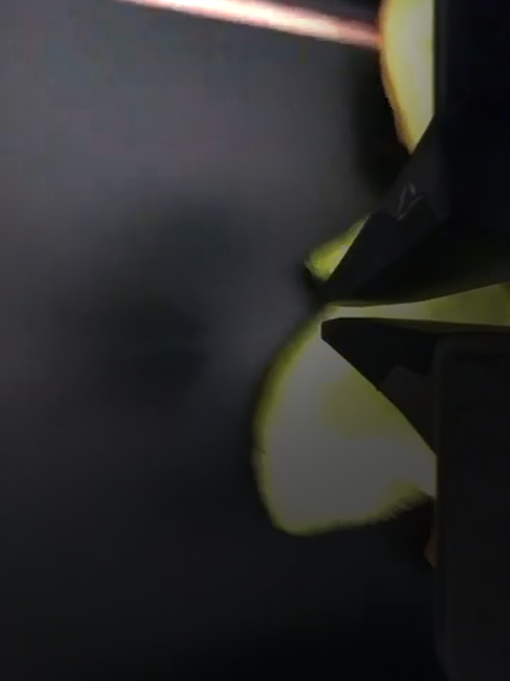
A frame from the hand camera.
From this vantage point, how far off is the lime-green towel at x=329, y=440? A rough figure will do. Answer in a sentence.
Relative to the camera, the lime-green towel at x=329, y=440 sits at a depth of 14 cm.
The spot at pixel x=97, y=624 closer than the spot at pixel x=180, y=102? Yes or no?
yes
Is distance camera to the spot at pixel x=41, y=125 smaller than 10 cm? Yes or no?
no
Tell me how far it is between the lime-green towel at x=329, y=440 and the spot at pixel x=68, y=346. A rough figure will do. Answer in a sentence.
The distance of the lime-green towel at x=329, y=440 from the spot at pixel x=68, y=346 is about 8 cm.
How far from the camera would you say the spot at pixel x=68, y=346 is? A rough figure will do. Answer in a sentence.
Along the camera's viewing axis, the spot at pixel x=68, y=346 is 12 cm out.
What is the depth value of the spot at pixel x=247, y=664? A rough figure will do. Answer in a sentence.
In camera coordinates, the spot at pixel x=247, y=664 has a depth of 13 cm.
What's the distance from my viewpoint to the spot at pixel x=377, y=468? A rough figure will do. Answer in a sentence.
The camera is separated from the spot at pixel x=377, y=468 by 14 cm.
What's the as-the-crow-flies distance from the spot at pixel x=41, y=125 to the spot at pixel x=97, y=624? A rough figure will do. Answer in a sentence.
The straight-line distance between the spot at pixel x=41, y=125 and the spot at pixel x=97, y=624 is 14 cm.
